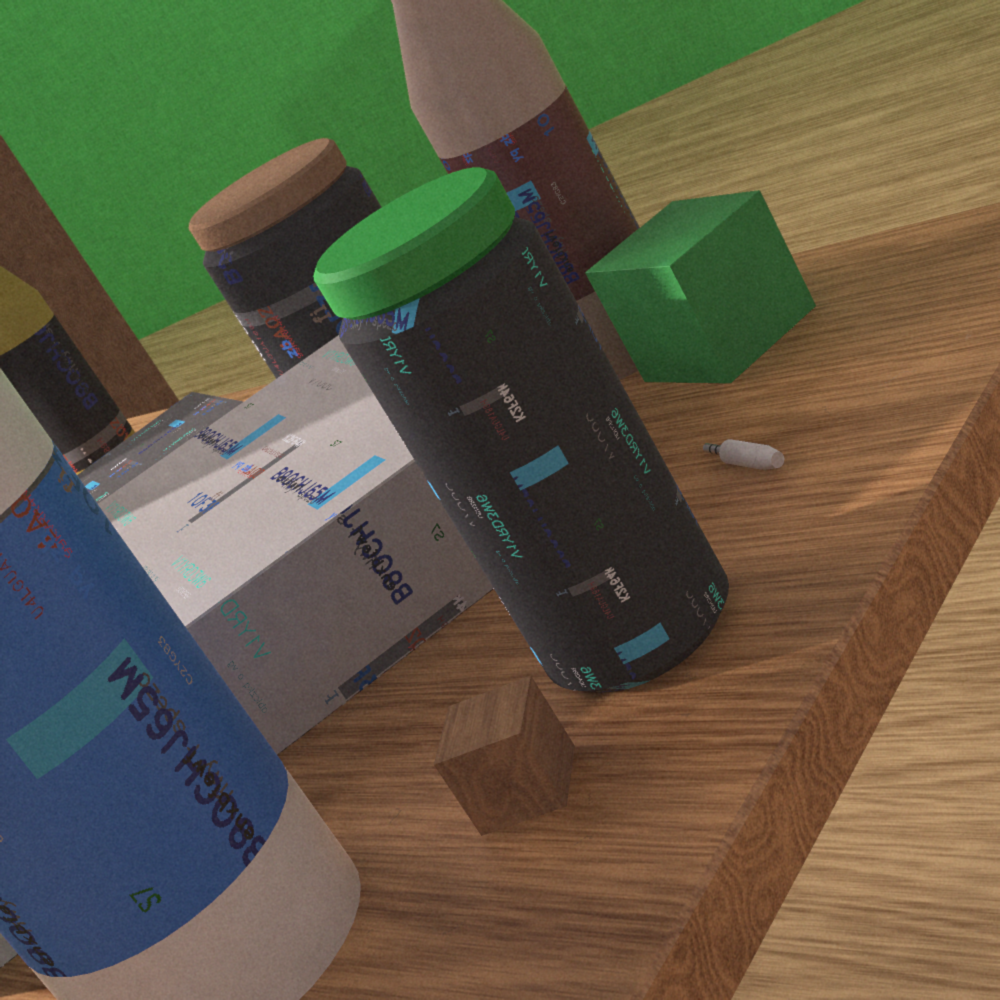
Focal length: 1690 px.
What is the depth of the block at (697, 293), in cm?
67.1
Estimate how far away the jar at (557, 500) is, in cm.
49.2
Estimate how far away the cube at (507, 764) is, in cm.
47.9
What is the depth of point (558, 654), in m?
0.501
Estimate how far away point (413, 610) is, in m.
0.596
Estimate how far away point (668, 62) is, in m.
4.072
